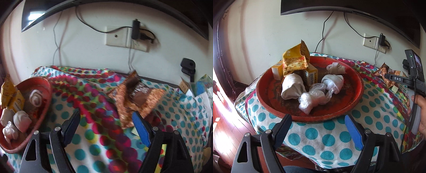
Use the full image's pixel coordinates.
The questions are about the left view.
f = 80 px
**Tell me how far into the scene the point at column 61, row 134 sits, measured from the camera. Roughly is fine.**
6 cm

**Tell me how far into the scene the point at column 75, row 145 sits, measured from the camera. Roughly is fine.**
13 cm

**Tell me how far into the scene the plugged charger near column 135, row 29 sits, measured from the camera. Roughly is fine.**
20 cm

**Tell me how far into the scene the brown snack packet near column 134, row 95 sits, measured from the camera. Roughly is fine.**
18 cm

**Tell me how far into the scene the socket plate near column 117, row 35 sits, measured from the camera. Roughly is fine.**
26 cm

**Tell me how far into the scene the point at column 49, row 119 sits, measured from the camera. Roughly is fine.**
17 cm

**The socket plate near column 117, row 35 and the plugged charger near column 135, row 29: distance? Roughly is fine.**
9 cm

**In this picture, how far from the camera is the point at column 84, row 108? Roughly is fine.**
20 cm

